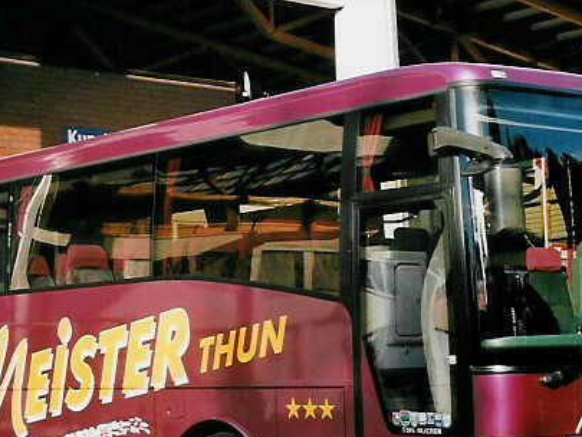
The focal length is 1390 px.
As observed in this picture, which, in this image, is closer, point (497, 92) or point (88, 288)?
point (497, 92)

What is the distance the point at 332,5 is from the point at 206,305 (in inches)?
449

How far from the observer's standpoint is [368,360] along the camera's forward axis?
8.50 metres

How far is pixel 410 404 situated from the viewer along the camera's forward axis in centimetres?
823

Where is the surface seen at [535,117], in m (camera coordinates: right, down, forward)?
(1.47, -0.61, 8.43)

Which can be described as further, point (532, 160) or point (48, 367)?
point (48, 367)

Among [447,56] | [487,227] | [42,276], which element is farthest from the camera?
[447,56]

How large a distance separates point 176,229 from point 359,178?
69.8 inches

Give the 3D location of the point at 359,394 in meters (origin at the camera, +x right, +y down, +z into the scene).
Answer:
(0.42, 1.08, 8.51)

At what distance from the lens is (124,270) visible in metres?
10.5

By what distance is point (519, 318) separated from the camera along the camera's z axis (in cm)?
794

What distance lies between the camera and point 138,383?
10.3 m

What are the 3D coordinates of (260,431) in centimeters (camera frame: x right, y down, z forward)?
(-20, 142, 919)

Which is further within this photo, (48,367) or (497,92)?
(48,367)

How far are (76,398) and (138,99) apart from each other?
17427mm

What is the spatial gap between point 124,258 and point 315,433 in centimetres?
243

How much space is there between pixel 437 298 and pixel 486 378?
587 millimetres

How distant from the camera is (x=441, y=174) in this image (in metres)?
8.16

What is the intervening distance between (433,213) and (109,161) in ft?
11.0

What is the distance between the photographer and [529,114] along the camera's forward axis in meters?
8.40

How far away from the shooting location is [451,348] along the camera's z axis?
8.00m

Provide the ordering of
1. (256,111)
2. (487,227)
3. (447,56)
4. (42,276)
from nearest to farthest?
(487,227) < (256,111) < (42,276) < (447,56)

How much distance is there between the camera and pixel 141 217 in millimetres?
10299
